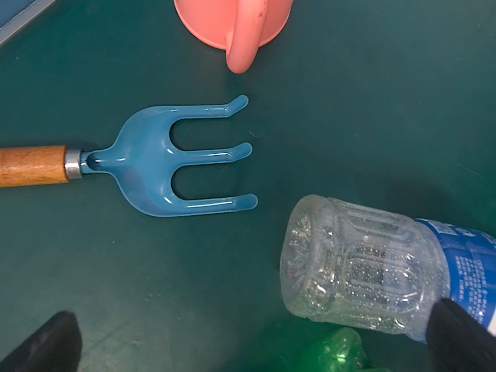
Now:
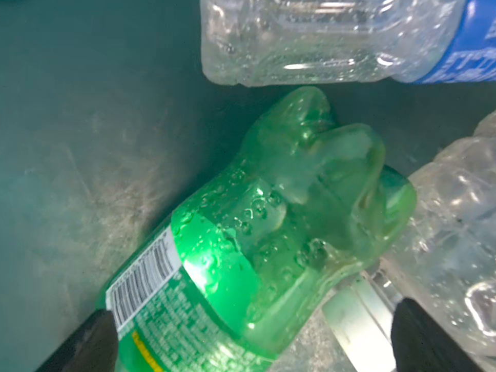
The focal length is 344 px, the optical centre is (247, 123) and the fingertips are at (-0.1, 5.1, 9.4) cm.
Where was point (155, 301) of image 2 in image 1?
out of view
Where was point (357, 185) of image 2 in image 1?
out of view
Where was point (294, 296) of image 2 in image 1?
out of view
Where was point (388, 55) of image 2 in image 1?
[402, 321]
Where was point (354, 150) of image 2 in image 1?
out of view
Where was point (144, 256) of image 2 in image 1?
out of view
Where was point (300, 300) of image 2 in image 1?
out of view
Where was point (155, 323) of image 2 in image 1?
out of view
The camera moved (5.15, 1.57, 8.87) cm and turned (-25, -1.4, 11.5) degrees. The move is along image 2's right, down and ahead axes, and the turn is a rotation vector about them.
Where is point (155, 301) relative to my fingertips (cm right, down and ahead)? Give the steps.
Same point in image 1: out of view, so can't triangulate
Depth ≈ 10.5 cm
Right of the camera ≈ -2.8 cm
Down from the camera ≈ 5.0 cm
From the fingertips = (right, down, depth) − fingertips = (-2.8, 5.0, 10.5) − (-0.1, 5.1, 9.4) = (-2.7, -0.1, 1.1) cm
If I closed now, would that point be between the fingertips? maybe
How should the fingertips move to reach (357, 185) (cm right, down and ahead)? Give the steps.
Same point in image 1: out of view, so can't triangulate
Depth ≈ 10.5 cm
Right of the camera ≈ 3.4 cm
Down from the camera ≈ 1.7 cm
From the fingertips = (right, down, depth) − fingertips = (3.4, 1.7, 10.5) − (-0.1, 5.1, 9.4) = (3.5, -3.4, 1.1) cm
If I closed now, would that point be between the fingertips? no
